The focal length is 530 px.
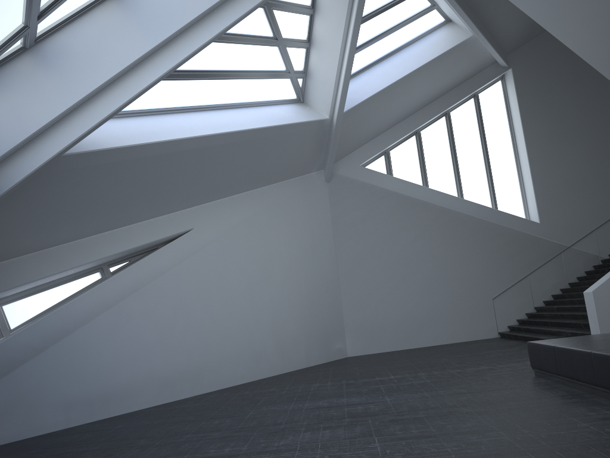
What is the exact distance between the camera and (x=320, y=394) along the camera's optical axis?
372 inches

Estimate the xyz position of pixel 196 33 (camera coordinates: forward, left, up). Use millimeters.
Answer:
(9109, 1864, 3374)

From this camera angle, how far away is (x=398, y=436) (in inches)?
230

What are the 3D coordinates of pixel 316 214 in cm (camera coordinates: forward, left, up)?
(1633, -36, 43)

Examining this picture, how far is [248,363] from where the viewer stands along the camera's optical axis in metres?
12.6

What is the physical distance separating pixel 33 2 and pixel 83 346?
18.4 ft

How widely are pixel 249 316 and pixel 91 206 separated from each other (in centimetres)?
489

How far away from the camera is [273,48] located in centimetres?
1327

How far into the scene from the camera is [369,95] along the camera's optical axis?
52.9ft

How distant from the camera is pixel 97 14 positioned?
828 cm

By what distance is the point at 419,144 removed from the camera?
18.8 meters

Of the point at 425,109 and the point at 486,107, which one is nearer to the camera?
the point at 425,109

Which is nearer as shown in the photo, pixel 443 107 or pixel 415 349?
pixel 415 349

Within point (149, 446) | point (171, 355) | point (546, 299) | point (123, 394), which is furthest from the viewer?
point (546, 299)

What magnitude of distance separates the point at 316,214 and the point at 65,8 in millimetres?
9813

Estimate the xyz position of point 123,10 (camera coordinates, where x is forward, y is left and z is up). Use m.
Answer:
(8.45, 2.91, 3.49)

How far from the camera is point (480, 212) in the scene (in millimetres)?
18231

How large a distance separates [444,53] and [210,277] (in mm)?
10631

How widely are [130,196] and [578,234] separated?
15713mm

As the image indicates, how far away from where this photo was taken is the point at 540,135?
63.4 ft

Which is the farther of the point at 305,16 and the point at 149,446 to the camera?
the point at 305,16

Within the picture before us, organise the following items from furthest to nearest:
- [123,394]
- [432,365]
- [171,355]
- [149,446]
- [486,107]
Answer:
1. [486,107]
2. [432,365]
3. [171,355]
4. [123,394]
5. [149,446]

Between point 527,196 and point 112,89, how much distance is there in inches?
612
